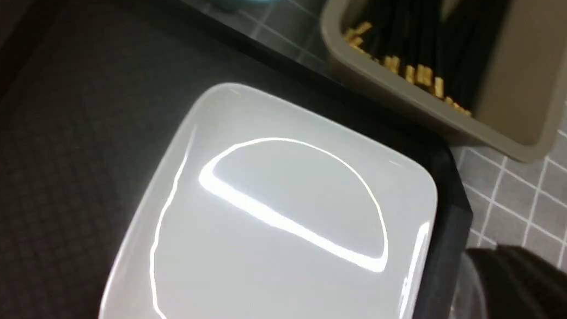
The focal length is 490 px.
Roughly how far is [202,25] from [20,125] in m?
0.16

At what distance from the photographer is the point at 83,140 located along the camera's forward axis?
390mm

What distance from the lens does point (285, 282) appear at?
402 mm

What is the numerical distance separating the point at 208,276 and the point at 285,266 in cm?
6.1

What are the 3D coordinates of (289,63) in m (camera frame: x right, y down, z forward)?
(0.006, -0.087, 0.449)

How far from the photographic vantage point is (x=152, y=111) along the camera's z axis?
40.7 centimetres

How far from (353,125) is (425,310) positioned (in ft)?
0.57

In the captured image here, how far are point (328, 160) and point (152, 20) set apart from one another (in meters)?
0.19

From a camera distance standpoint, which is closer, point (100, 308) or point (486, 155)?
point (100, 308)

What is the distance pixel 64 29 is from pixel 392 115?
28.9 centimetres

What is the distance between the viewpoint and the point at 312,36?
46.6 centimetres

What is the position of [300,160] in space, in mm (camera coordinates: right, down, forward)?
(15, 1, 428)

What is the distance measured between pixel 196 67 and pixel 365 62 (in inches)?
5.72

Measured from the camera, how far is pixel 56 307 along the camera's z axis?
14.17 inches

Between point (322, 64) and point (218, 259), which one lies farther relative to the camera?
point (322, 64)

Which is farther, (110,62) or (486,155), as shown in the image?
(486,155)

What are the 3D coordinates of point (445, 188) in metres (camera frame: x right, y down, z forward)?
(0.151, 0.027, 0.450)

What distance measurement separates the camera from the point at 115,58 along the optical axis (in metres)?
0.41

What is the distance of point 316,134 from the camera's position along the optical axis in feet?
1.43

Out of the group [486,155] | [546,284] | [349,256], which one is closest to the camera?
[546,284]

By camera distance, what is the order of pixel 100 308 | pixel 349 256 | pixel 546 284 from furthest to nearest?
pixel 349 256
pixel 100 308
pixel 546 284

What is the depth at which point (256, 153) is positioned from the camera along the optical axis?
0.42 meters

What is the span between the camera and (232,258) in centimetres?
39.6
